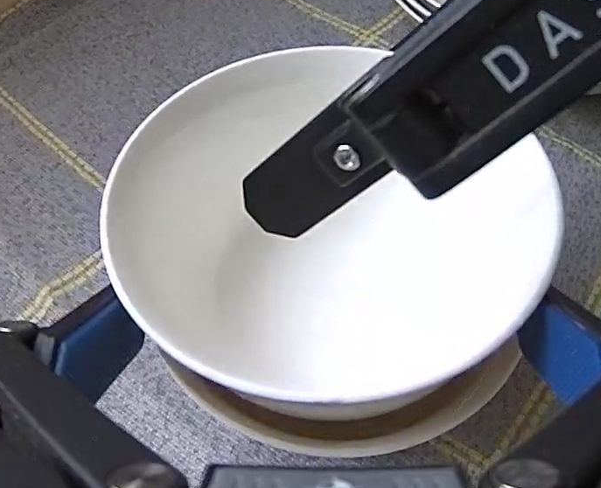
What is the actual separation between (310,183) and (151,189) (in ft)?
0.190

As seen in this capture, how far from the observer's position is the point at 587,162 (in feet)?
0.874

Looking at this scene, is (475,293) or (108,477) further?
(475,293)

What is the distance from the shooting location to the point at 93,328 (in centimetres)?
11.9

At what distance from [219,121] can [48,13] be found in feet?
0.661

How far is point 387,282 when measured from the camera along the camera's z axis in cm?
17.4

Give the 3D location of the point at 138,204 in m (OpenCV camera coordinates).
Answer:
(-0.039, -0.009, 0.156)

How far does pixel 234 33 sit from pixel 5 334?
0.805 ft

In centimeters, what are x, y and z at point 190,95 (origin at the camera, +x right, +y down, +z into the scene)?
(-3.0, -3.9, 17.1)

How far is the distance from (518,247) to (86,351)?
3.81 inches

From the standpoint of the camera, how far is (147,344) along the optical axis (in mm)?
217

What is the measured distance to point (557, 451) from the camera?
0.068 meters

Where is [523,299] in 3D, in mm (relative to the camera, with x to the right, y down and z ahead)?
(44, 12, 124)

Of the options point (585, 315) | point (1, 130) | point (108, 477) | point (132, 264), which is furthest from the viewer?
point (1, 130)

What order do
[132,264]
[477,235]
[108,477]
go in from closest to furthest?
[108,477], [132,264], [477,235]

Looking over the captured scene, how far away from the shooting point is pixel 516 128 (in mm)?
79

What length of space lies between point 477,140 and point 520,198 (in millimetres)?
77

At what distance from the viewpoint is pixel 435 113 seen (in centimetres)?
8.4

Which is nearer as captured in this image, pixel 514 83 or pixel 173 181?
pixel 514 83

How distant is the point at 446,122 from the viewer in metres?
0.084

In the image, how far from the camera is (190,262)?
162 mm

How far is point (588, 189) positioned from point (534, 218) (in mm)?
134

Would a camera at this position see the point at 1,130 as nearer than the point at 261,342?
No
